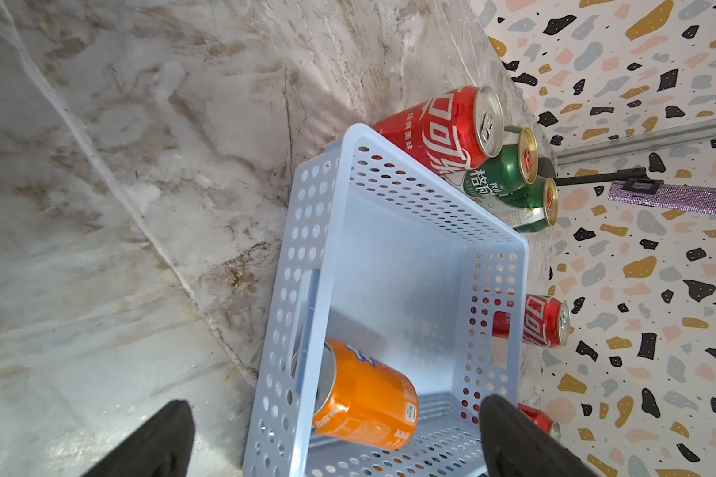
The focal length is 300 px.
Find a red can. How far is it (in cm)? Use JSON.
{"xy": [451, 130], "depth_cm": 23.6}
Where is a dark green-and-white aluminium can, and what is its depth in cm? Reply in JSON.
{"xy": [527, 208], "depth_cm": 33.9}
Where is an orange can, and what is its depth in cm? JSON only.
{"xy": [368, 408], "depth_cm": 21.6}
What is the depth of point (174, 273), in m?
0.196
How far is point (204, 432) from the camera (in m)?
0.209
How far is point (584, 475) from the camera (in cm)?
6.2
